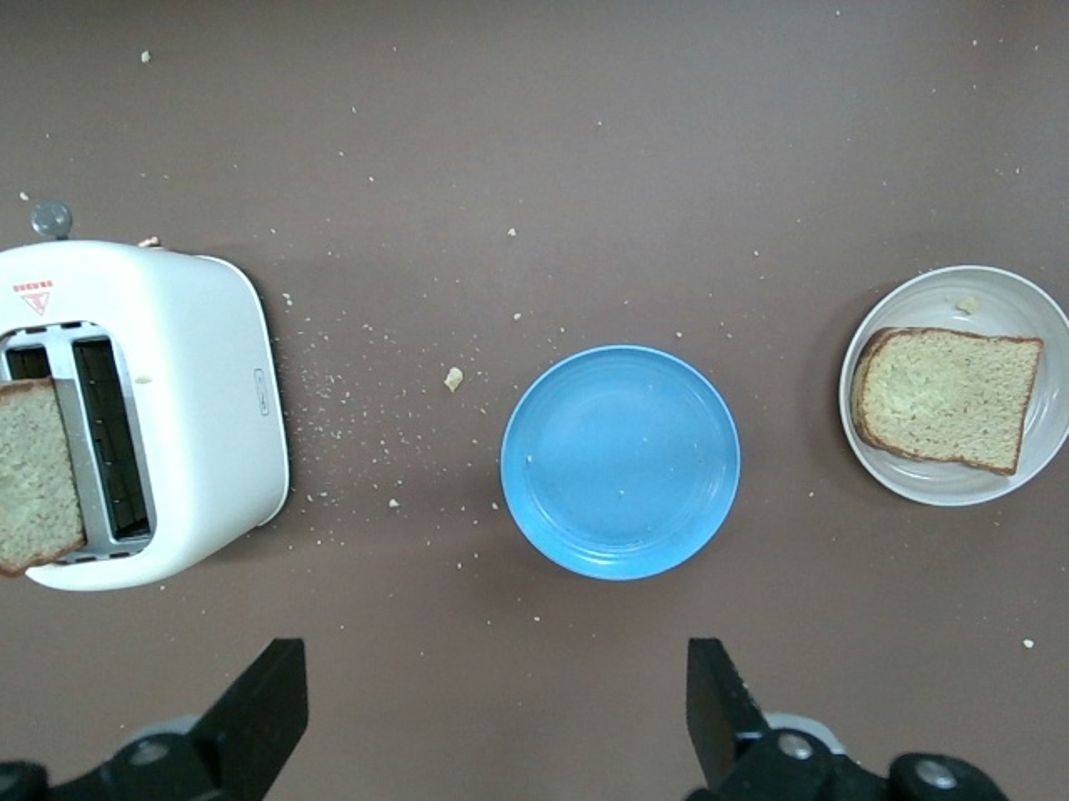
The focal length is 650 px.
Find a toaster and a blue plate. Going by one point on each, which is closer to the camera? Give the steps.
Toaster: at (151, 341), depth: about 39.1 cm
Blue plate: at (622, 458), depth: about 55.1 cm
Depths: 39.1 < 55.1
Answer: toaster
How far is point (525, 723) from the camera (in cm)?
58.8
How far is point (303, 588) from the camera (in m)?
0.575
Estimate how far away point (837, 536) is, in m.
0.562
